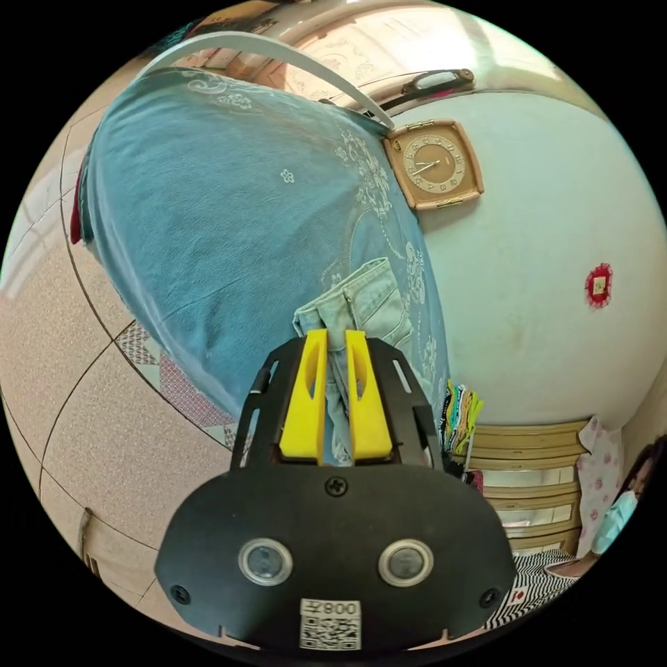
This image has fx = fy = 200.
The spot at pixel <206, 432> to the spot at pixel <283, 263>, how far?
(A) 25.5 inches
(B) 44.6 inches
B
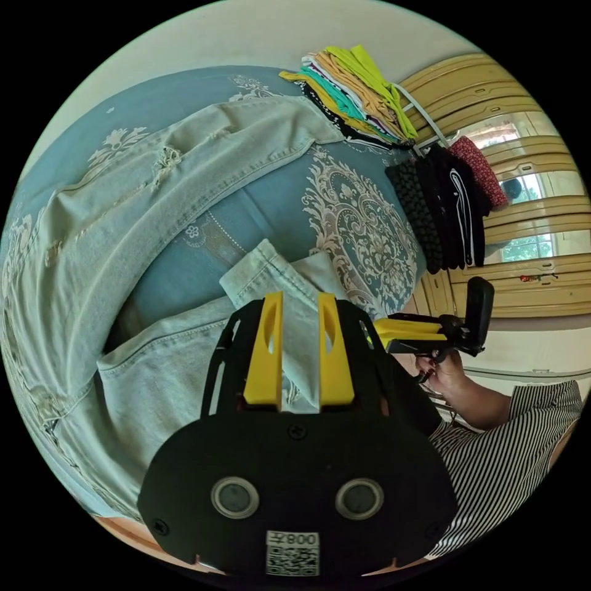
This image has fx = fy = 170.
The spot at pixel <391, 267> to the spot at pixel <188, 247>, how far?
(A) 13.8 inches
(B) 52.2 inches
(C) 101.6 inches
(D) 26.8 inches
D
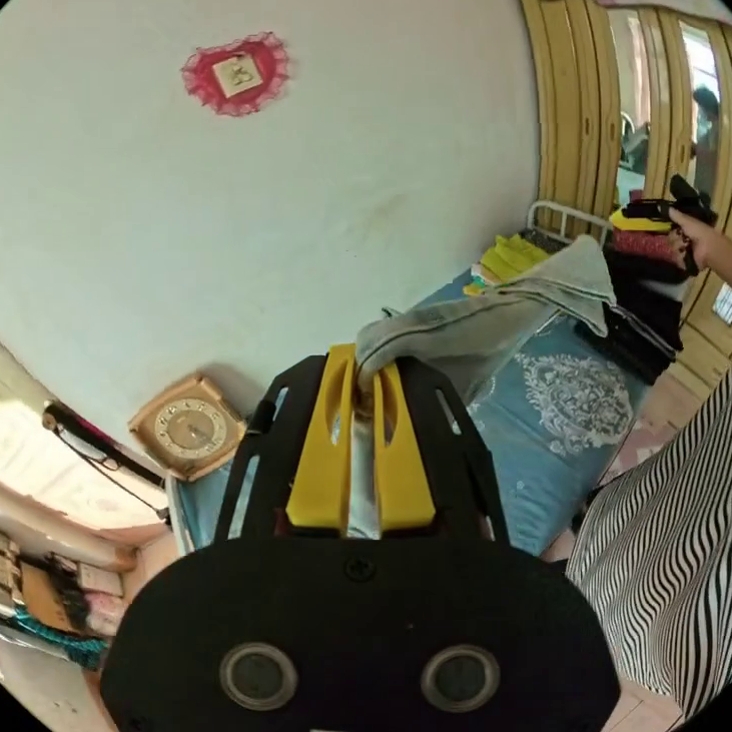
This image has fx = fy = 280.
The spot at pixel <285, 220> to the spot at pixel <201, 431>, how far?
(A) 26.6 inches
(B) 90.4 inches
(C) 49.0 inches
C
